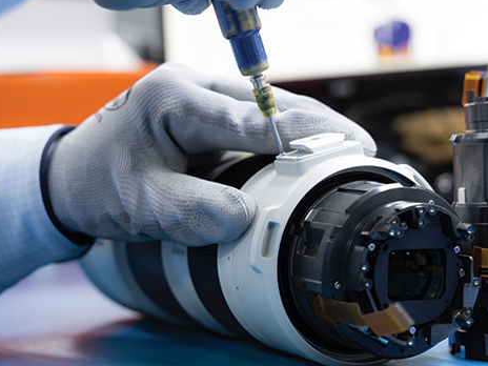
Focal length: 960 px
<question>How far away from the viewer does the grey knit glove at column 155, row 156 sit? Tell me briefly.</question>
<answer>Roughly 48.8 cm.</answer>
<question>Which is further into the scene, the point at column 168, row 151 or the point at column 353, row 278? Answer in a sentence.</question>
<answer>The point at column 168, row 151 is further away.</answer>
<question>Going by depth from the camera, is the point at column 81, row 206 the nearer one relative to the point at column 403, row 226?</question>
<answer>No</answer>
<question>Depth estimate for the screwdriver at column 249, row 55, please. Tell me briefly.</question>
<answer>Close to 46.4 cm.</answer>
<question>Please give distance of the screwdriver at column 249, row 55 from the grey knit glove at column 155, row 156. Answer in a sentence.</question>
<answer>It's about 7.4 cm.</answer>
